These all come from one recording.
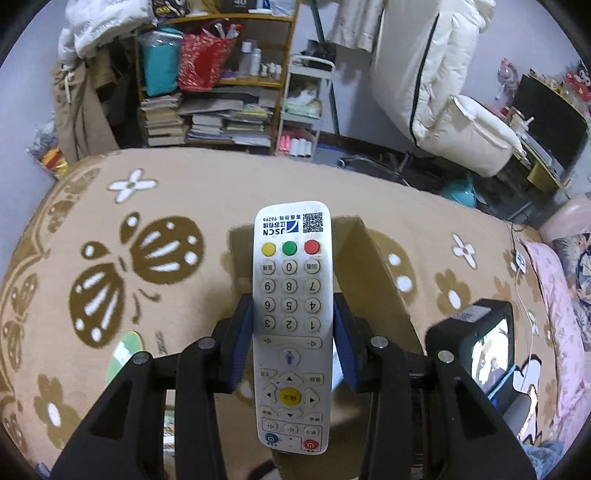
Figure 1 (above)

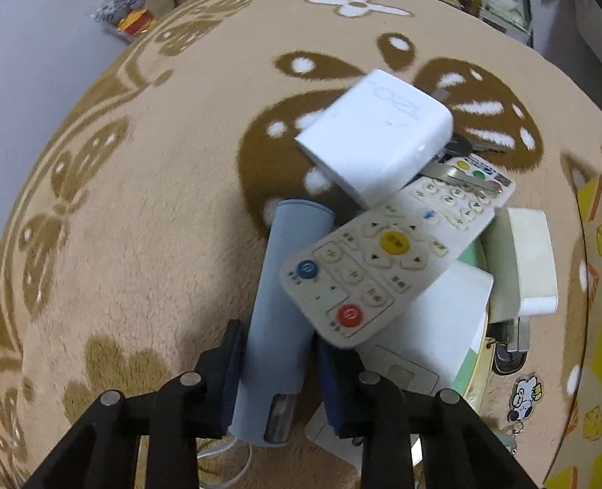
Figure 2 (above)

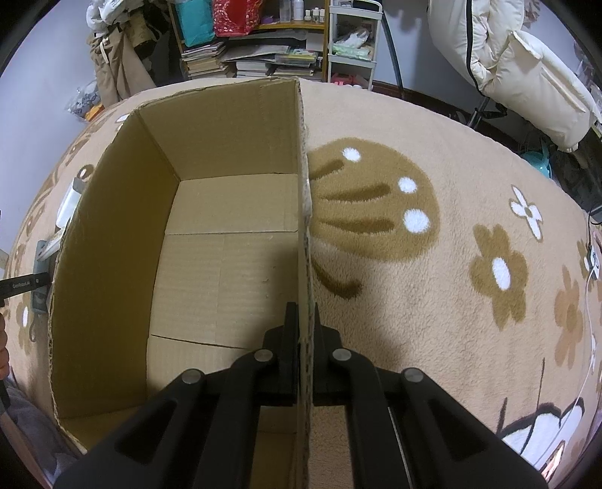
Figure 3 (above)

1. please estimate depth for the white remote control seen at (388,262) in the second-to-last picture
9.4 cm.
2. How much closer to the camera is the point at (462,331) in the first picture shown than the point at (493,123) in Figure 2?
5.3 cm.
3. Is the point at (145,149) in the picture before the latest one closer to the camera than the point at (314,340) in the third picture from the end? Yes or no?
No.
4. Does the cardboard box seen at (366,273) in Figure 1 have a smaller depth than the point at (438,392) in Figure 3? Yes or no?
No.
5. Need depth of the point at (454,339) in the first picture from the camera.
9.3 cm.
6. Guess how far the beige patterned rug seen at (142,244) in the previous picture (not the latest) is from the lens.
14.0 cm.
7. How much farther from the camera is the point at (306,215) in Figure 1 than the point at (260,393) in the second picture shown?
2.8 cm.
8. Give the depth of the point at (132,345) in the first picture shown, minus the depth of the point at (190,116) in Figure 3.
5.5 cm.
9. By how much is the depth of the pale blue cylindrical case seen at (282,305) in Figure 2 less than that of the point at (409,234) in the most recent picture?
9.6 cm.
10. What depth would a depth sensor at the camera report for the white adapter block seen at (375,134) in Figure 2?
11.1 cm.
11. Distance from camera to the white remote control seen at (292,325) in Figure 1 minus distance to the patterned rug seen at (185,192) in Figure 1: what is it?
-25.2 cm.
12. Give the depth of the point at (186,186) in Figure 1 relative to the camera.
36.7 cm.
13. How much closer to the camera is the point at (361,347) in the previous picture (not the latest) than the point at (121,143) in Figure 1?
75.3 cm.
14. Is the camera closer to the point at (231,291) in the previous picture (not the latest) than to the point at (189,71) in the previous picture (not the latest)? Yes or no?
Yes.
